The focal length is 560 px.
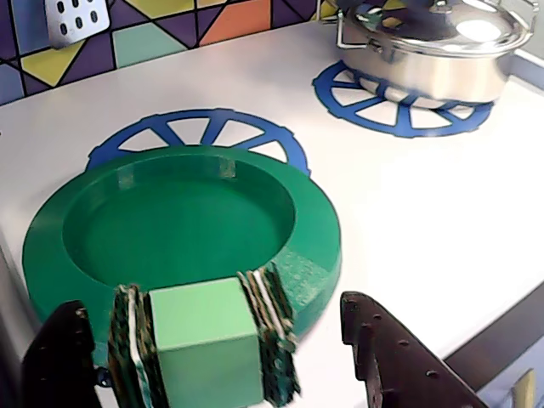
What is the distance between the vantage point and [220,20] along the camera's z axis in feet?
1.41

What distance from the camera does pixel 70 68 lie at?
382 millimetres

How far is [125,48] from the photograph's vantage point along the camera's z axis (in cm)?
39.8

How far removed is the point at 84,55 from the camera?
38.3 centimetres
